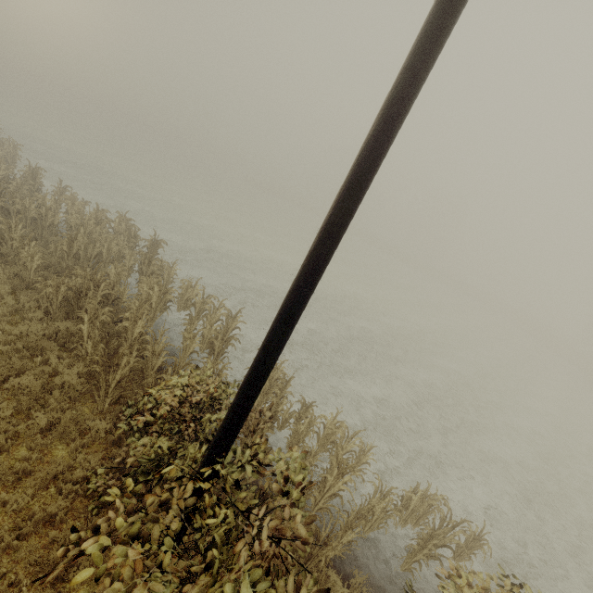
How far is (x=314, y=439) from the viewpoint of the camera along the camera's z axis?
9812 mm

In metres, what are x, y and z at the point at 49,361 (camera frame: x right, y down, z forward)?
(-6.31, 1.67, 7.58)

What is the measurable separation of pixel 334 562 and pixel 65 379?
300 inches

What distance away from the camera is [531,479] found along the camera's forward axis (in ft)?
42.8

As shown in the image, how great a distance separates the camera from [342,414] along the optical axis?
11.5 metres

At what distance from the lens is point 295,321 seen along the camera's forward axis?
324cm

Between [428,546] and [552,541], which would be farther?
[552,541]

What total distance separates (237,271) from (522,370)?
27.9m

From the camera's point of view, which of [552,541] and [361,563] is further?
[552,541]

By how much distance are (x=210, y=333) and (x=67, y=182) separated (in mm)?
18809

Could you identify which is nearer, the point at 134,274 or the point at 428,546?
the point at 428,546

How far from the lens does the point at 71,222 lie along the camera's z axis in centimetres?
1267

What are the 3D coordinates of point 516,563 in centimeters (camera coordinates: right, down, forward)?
(660, 802, 889)

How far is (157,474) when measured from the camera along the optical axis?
3.51 m

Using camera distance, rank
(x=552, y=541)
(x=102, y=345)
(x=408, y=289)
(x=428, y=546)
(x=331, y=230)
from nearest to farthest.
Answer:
(x=331, y=230) → (x=428, y=546) → (x=102, y=345) → (x=552, y=541) → (x=408, y=289)

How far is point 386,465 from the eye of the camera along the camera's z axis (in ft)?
33.3

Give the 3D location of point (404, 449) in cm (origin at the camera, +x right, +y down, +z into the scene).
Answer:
(409, 581, 1123)

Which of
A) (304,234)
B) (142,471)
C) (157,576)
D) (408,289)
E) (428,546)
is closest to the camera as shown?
(157,576)

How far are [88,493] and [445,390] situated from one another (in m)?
17.1
